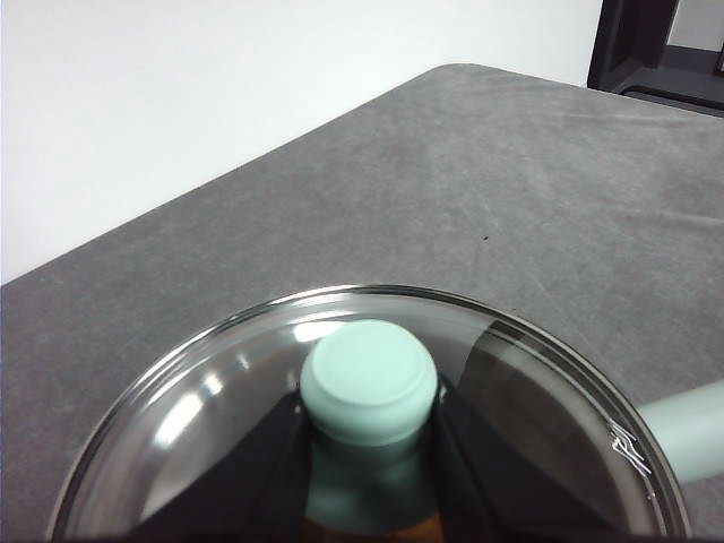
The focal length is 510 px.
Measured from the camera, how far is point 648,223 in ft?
1.513

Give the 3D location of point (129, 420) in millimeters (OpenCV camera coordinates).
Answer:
(-71, 44, 152)

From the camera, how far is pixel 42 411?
33.4 centimetres

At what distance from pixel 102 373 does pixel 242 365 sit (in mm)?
231

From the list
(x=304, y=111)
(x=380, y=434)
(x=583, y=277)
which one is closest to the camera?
(x=380, y=434)

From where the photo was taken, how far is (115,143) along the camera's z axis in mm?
461

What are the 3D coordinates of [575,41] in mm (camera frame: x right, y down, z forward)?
(457, -516, 1154)

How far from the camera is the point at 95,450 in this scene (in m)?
0.143

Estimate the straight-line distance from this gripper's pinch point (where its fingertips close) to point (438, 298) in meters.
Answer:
0.069

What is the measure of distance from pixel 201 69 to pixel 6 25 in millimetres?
165

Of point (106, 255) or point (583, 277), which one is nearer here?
point (583, 277)

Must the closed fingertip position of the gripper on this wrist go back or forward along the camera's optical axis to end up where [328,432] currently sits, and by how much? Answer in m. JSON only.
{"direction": "back", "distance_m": 0.021}

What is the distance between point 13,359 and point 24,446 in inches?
3.31

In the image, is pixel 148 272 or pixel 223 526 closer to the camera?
pixel 223 526

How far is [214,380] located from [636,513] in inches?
5.14

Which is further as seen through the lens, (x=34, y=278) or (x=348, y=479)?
(x=34, y=278)

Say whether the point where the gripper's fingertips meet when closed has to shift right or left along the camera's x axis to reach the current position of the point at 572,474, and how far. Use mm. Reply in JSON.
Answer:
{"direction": "right", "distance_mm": 59}

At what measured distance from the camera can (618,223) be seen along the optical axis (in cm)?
46.3

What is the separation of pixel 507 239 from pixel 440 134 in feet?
0.702

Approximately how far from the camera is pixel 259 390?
17.5cm

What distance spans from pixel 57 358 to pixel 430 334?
31.1 centimetres

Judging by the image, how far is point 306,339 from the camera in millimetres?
184

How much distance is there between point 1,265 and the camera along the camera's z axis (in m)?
0.428

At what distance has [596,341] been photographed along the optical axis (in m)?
0.360

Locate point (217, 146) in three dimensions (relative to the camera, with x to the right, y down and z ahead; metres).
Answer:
(-0.161, -0.132, 0.544)

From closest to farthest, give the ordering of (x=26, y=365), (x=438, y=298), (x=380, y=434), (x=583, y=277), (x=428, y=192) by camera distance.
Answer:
1. (x=380, y=434)
2. (x=438, y=298)
3. (x=26, y=365)
4. (x=583, y=277)
5. (x=428, y=192)

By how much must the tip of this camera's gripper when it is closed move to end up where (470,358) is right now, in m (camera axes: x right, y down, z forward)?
(0.033, 0.000, 0.054)
